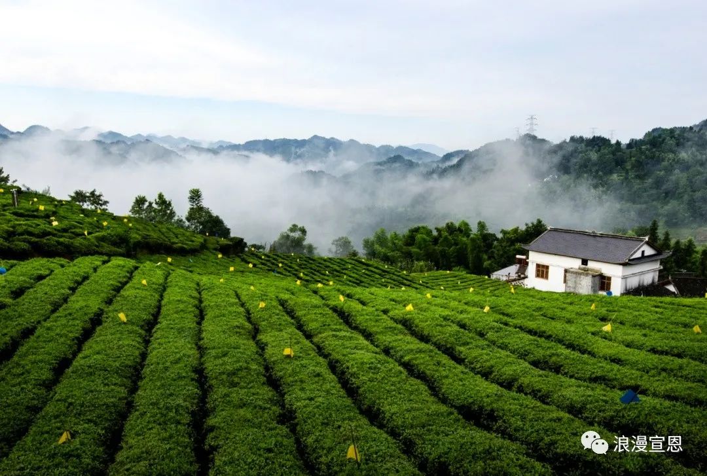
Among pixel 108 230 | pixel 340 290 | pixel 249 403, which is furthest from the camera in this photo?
pixel 108 230

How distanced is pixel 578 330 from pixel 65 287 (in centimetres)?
1601

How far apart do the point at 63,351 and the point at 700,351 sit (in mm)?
15074

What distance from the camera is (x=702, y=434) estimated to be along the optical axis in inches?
318

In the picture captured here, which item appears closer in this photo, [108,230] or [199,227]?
[108,230]

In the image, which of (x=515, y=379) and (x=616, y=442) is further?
(x=515, y=379)

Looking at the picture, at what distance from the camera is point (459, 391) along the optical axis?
10.1 m

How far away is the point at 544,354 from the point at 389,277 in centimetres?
2662

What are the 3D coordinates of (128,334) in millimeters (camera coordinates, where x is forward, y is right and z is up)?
(12898, -5928, -2537)

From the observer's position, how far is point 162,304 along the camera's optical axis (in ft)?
52.7

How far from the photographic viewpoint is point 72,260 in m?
21.6

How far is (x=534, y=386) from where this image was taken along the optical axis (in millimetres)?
10195

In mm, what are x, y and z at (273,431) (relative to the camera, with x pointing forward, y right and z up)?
(8656, -1407, -3428)

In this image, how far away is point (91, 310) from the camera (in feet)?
46.2

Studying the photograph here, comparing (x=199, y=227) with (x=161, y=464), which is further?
(x=199, y=227)

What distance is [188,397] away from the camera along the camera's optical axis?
9805 mm

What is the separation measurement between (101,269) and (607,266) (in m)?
31.1

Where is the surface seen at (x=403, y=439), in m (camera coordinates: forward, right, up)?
(8.52, 0.87, -3.51)

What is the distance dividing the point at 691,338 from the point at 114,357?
14.4 meters

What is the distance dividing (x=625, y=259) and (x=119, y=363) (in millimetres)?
32004

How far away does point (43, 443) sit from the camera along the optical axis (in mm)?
8094

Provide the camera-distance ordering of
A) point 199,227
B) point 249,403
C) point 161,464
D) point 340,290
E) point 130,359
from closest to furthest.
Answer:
point 161,464
point 249,403
point 130,359
point 340,290
point 199,227

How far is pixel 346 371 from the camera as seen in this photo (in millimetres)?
11156
